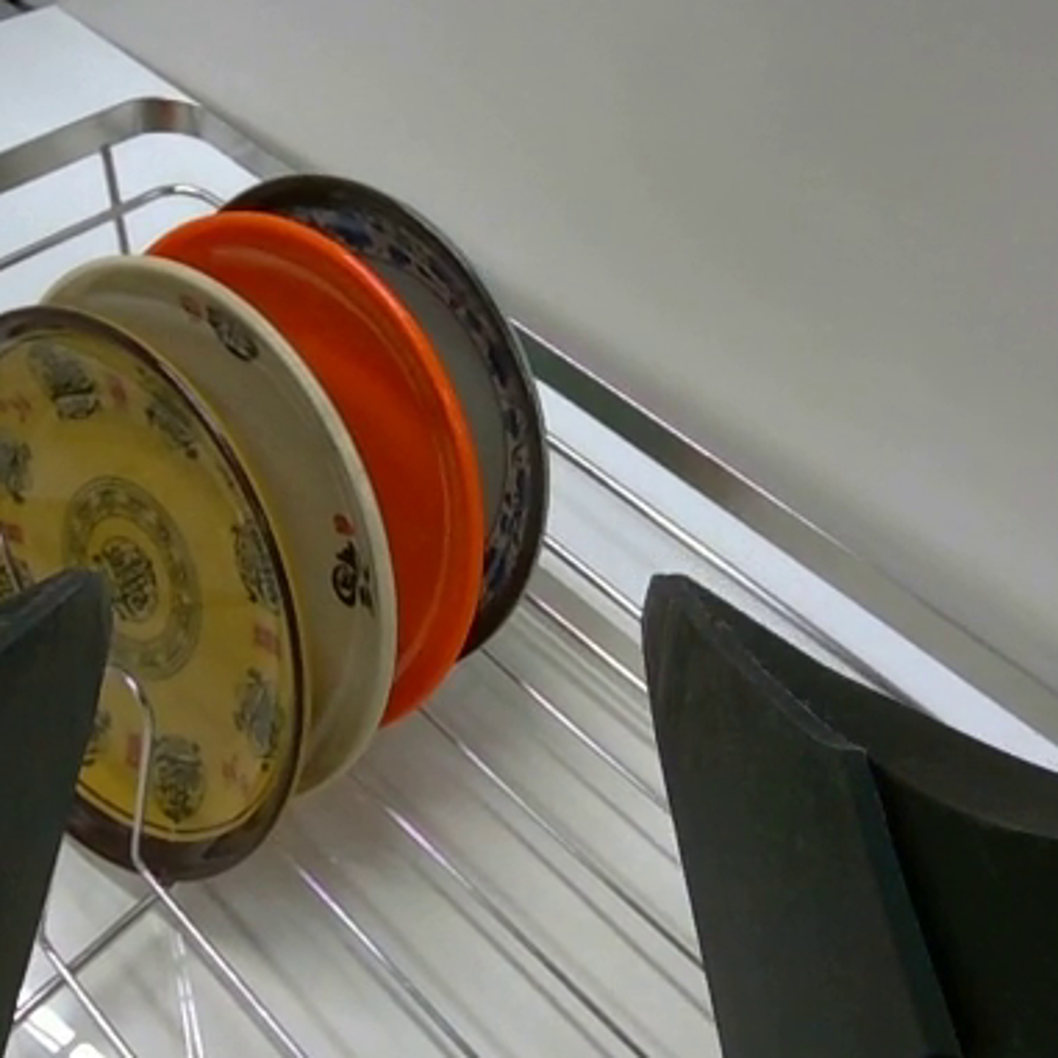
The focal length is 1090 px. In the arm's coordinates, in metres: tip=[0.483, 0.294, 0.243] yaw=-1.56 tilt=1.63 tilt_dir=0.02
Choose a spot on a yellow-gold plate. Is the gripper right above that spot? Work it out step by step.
Yellow-gold plate: pixel (65, 431)
Going straight down, the gripper lands at: (309, 1026)
Gap right in the image ≈ -0.077 m
Gap up in the image ≈ 0.112 m
Image right, in the arm's axes = (cos(yaw), sin(yaw)) = (cos(-1.56), sin(-1.56)) = (0.011, -1.000)
Image up, in the arm's axes = (-sin(yaw), cos(yaw)) = (1.000, 0.011)
Move = gap right × image right + gap up × image up = -0.077 × (0.011, -1.000) + 0.112 × (1.000, 0.011) = (0.111, 0.078) m
Goal = tip + move = (0.483, 0.294) + (0.111, 0.078) = (0.594, 0.372) m
Length of the move = √(0.111² + 0.078²) = 0.136 m
Lined up (within 0.02 m)? 0.136 ≥ 0.02, so no
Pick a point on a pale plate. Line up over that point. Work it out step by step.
Pale plate: pixel (287, 431)
Going straight down, the gripper lands at: (309, 1026)
Gap right in the image ≈ -0.017 m
Gap up in the image ≈ 0.087 m
Image right, in the arm's axes = (cos(yaw), sin(yaw)) = (cos(-1.56), sin(-1.56)) = (0.011, -1.000)
Image up, in the arm's axes = (-sin(yaw), cos(yaw)) = (1.000, 0.011)
Move = gap right × image right + gap up × image up = -0.017 × (0.011, -1.000) + 0.087 × (1.000, 0.011) = (0.087, 0.018) m
Goal = tip + move = (0.483, 0.294) + (0.087, 0.018) = (0.570, 0.312) m
Length of the move = √(0.087² + 0.018²) = 0.089 m
Lined up before the move (within 0.02 m)? 0.089 ≥ 0.02, so no
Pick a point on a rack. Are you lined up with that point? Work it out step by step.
Rack: pixel (454, 945)
Going straight down, the gripper lands at: (309, 1026)
Gap right in the image ≈ 0.039 m
Gap up in the image ≈ 0.024 m
Image right, in the arm's axes = (cos(yaw), sin(yaw)) = (cos(-1.56), sin(-1.56)) = (0.011, -1.000)
Image up, in the arm's axes = (-sin(yaw), cos(yaw)) = (1.000, 0.011)
Move = gap right × image right + gap up × image up = 0.039 × (0.011, -1.000) + 0.024 × (1.000, 0.011) = (0.024, -0.039) m
Goal = tip + move = (0.483, 0.294) + (0.024, -0.039) = (0.507, 0.255) m
Length of the move = √(0.024² + (-0.039)²) = 0.046 m
Lined up (within 0.02 m)? 0.046 ≥ 0.02, so no
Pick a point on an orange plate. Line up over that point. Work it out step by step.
Orange plate: pixel (342, 320)
Going straight down, the gripper lands at: (309, 1026)
Gap right in the image ≈ -0.007 m (measured in the arm's xy plane; from this camera angle, the point appears right of the landing spot)
Gap up in the image ≈ 0.122 m
Image right, in the arm's axes = (cos(yaw), sin(yaw)) = (cos(-1.56), sin(-1.56)) = (0.011, -1.000)
Image up, in the arm's axes = (-sin(yaw), cos(yaw)) = (1.000, 0.011)
Move = gap right × image right + gap up × image up = -0.007 × (0.011, -1.000) + 0.122 × (1.000, 0.011) = (0.122, 0.008) m
Goal = tip + move = (0.483, 0.294) + (0.122, 0.008) = (0.605, 0.302) m
Length of the move = √(0.122² + 0.008²) = 0.122 m
Lined up before the move (within 0.02 m)? 0.122 ≥ 0.02, so no
